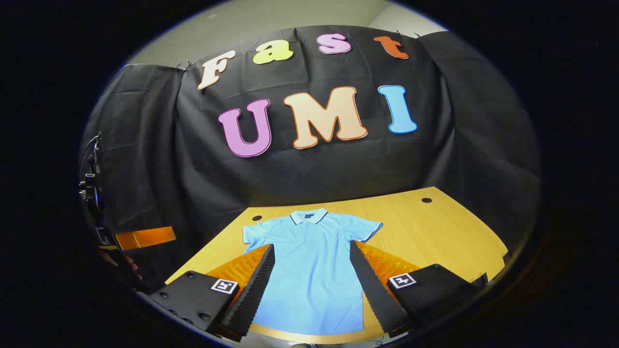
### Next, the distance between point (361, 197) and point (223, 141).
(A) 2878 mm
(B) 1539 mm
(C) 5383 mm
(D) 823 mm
(D) 823 mm

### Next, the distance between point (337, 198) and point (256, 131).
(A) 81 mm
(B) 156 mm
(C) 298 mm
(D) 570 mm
(D) 570 mm

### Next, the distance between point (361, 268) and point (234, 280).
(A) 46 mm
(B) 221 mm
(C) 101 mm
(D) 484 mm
(C) 101 mm

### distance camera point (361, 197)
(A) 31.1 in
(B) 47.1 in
(A) 31.1 in

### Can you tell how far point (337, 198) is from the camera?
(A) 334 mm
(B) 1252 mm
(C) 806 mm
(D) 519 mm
(C) 806 mm

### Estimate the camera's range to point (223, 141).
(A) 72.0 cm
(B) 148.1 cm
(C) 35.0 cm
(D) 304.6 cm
(A) 72.0 cm

